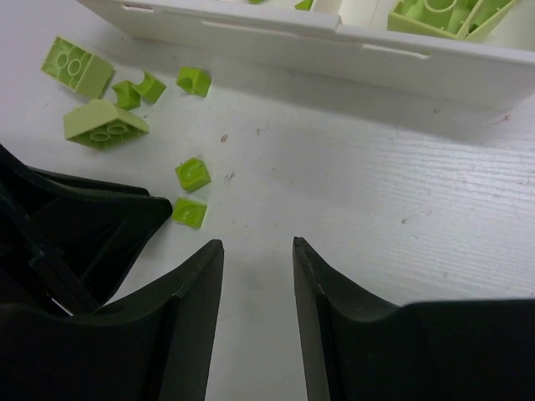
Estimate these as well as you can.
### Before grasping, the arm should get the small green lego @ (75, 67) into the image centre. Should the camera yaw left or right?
left

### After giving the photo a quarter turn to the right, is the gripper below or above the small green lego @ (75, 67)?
below

